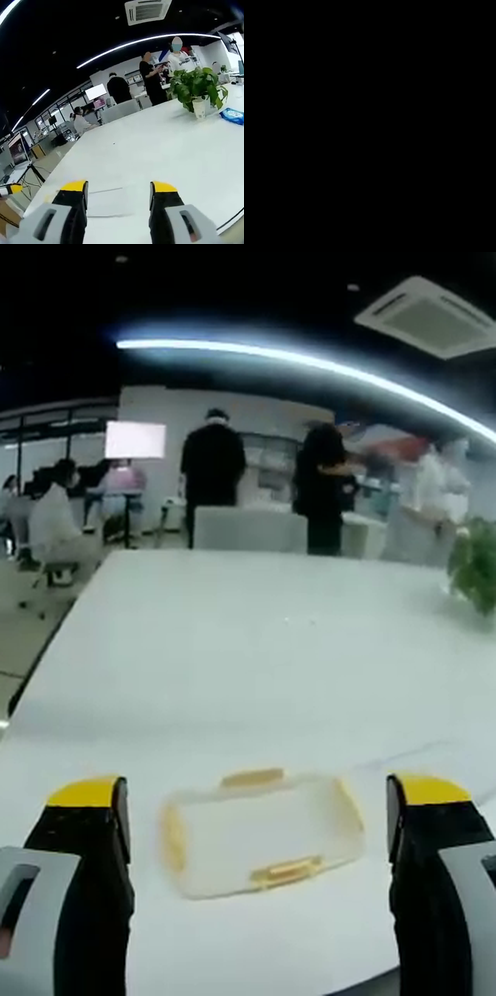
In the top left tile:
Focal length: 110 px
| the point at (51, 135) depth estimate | 391.8cm |
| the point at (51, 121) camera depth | 356.0cm |
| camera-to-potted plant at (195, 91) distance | 43.7cm |
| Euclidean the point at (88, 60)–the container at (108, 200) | 394.9cm |
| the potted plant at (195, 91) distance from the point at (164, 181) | 44.4cm |
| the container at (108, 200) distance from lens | 27.3cm |
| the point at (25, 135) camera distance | 380.3cm |
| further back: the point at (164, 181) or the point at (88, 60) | the point at (88, 60) |
